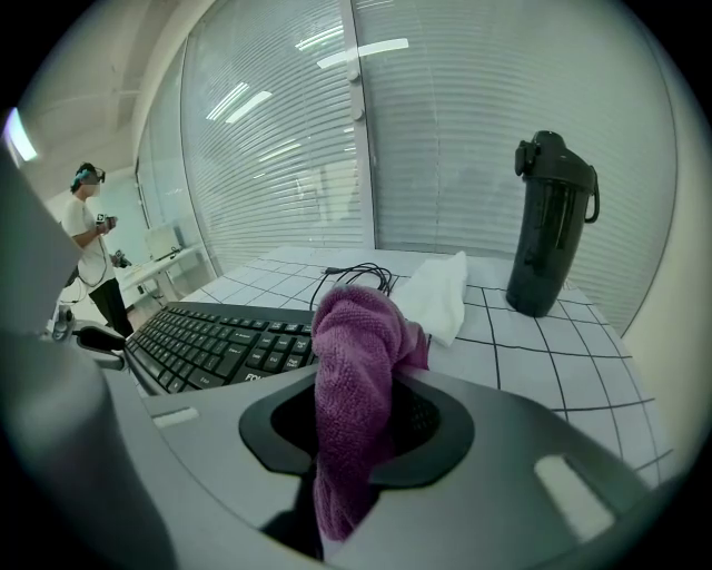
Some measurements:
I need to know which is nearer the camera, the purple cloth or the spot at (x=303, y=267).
the purple cloth

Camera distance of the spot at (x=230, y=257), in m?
0.818 meters

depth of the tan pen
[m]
No tan pen in view, so I can't say.

